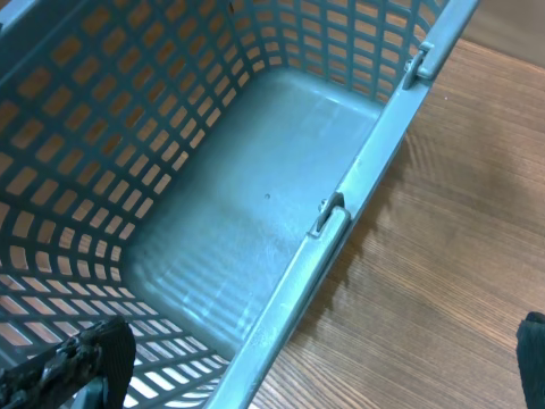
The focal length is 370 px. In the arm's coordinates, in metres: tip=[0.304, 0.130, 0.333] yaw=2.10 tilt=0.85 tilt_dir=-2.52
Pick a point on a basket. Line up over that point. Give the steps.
Basket: pixel (185, 125)
Where the gripper would land: (357, 351)
Gap right in the image ≈ -0.203 m
Gap up in the image ≈ 0.253 m
Image right, in the arm's axes = (cos(yaw), sin(yaw)) = (cos(2.10), sin(2.10)) = (-0.505, 0.863)
Image up, in the arm's axes = (-sin(yaw), cos(yaw)) = (-0.863, -0.505)
Move = gap right * image right + gap up * image up = -0.203 * (-0.505, 0.863) + 0.253 * (-0.863, -0.505) = (-0.116, -0.303) m
Target = tip + move = (0.304, 0.130) + (-0.116, -0.303) = (0.188, -0.173) m
Distance to move = sqrt((-0.116)^2 + (-0.303)^2) = 0.324 m
Already lined up (within 0.02 m)? 0.324 >= 0.02, so no
